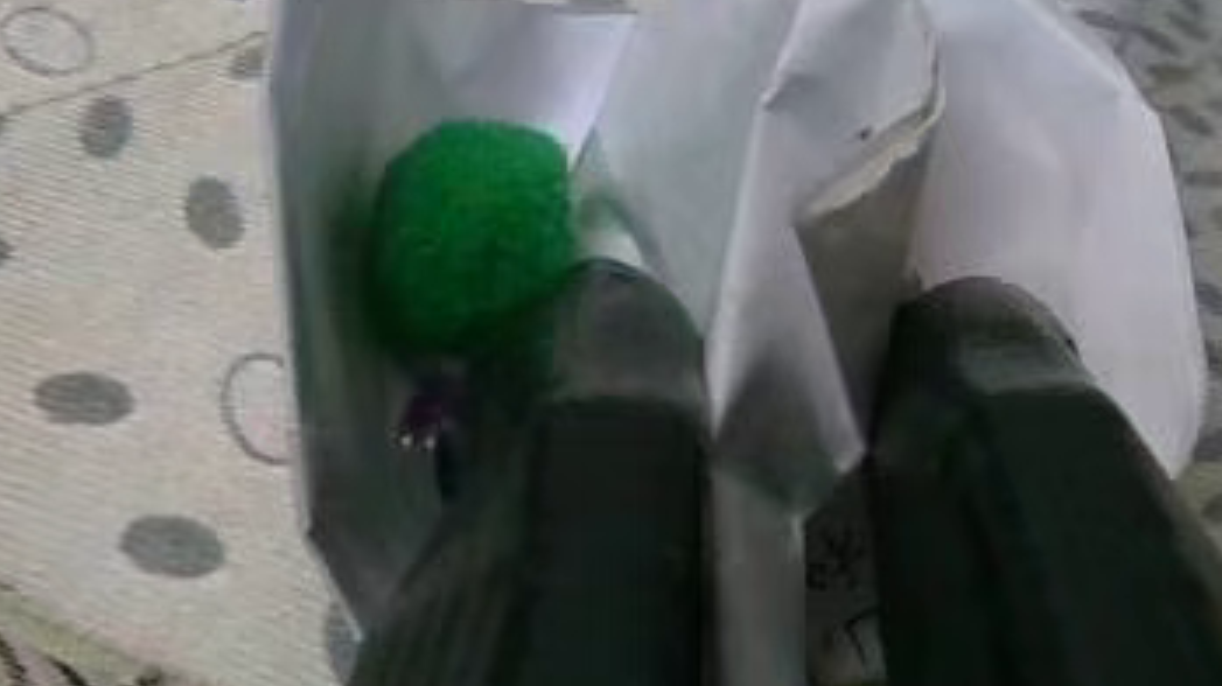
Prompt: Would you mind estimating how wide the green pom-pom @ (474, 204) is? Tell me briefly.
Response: Measured across, the green pom-pom @ (474, 204) comes to 1.5 centimetres.

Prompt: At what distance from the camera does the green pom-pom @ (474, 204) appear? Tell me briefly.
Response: In this image, the depth of the green pom-pom @ (474, 204) is roughly 10.7 centimetres.

